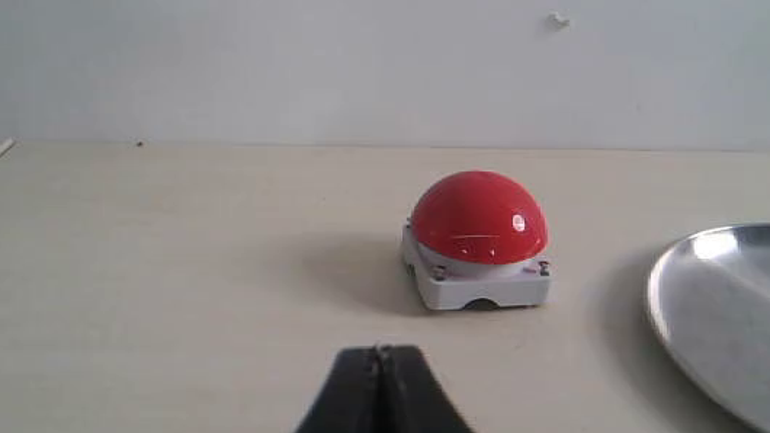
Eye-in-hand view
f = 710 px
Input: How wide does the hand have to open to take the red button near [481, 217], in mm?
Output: 100 mm.
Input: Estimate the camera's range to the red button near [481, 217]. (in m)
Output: 0.456 m.
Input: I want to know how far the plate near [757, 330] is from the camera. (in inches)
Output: 17.8 in.
